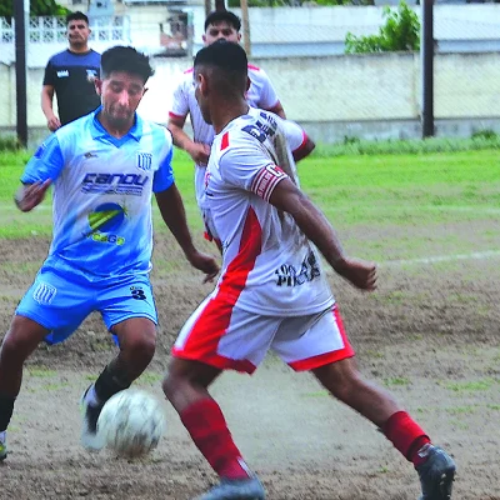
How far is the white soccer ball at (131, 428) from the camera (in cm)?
1029.3
